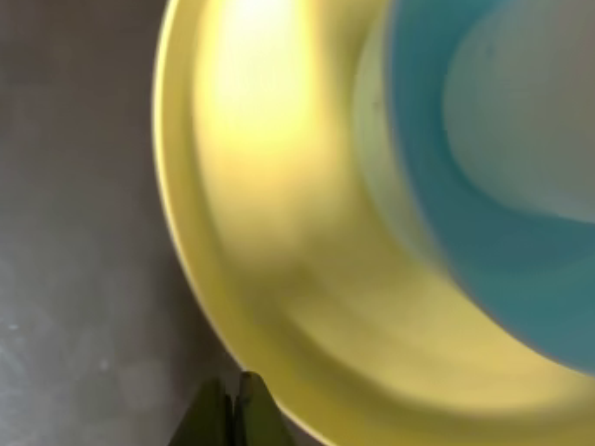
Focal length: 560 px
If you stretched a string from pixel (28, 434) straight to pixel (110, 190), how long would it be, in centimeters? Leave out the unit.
6.5
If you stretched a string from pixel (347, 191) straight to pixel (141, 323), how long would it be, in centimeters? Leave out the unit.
6.2
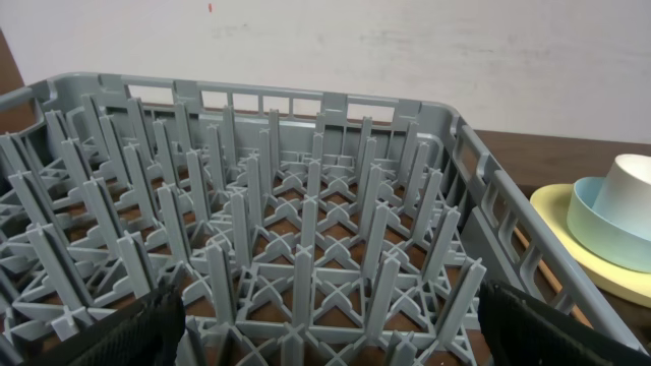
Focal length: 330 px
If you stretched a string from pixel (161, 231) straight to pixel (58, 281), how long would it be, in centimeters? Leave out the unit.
9.0
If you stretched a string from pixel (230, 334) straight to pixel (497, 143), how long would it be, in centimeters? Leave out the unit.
51.8
